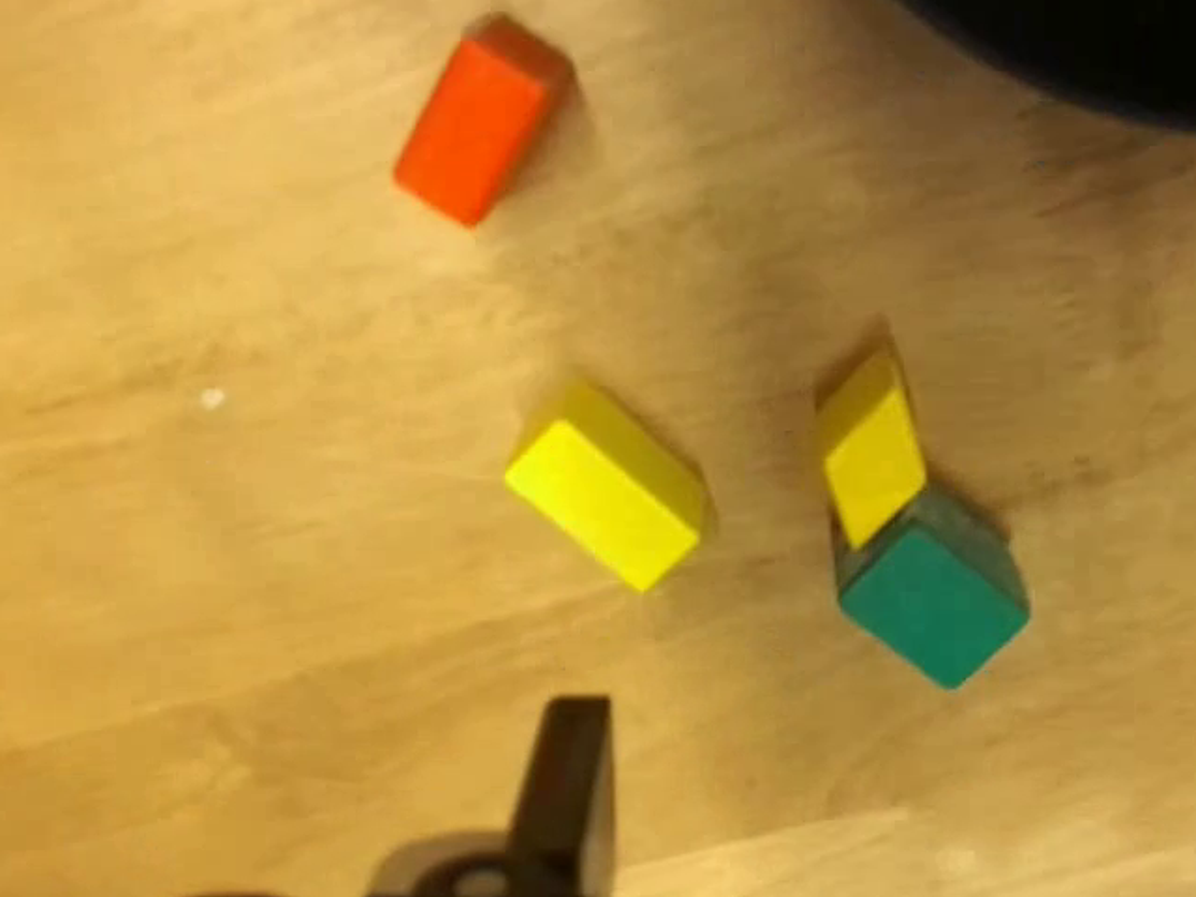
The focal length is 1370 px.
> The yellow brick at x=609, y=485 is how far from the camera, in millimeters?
Approximately 263 millimeters
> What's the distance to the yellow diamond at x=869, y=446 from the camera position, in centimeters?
Approximately 26 centimeters
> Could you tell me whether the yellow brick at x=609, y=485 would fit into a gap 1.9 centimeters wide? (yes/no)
No
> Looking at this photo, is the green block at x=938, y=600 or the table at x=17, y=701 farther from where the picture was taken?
The table
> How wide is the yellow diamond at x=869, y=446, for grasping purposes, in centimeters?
Approximately 2 centimeters
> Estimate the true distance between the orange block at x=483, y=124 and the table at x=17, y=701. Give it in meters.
Approximately 0.19 meters
